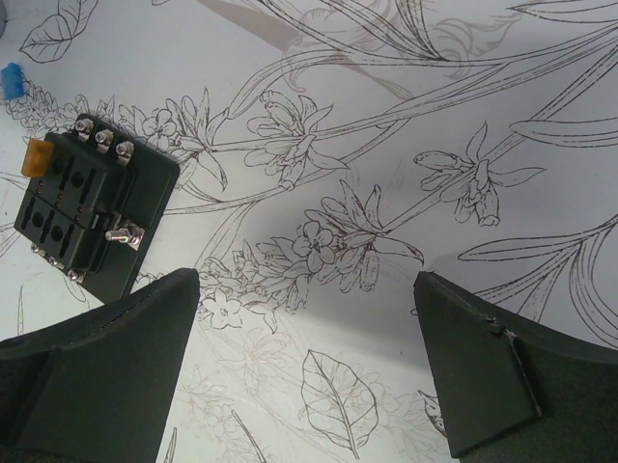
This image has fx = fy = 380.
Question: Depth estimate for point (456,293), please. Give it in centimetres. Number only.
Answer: 11.7

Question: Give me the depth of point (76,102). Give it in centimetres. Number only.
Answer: 21.1

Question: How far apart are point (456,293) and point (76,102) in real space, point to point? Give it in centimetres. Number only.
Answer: 22.1

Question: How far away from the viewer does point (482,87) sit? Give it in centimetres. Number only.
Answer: 14.7

